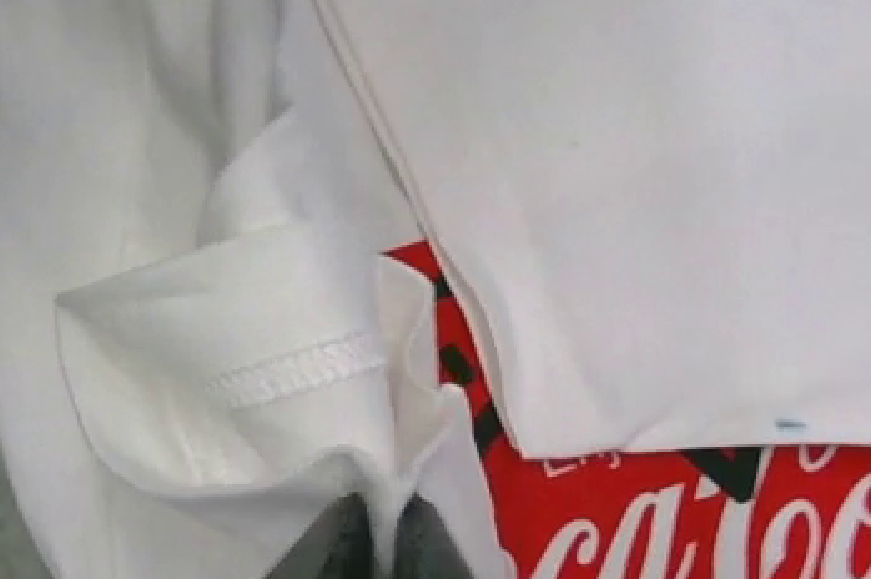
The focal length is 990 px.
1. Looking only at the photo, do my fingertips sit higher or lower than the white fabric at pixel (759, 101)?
lower
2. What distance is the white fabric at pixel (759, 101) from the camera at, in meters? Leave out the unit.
0.270
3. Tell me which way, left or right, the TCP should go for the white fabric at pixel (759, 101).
right
